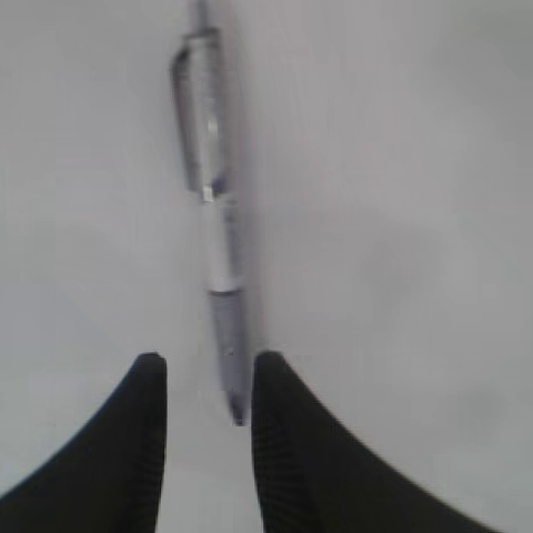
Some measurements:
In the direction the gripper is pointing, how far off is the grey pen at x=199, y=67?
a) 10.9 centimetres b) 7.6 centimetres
b) 7.6 centimetres
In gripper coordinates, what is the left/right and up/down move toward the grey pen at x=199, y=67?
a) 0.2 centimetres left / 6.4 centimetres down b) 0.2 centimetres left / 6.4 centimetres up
b) 0.2 centimetres left / 6.4 centimetres up
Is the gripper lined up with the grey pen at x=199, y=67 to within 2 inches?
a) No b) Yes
a) No
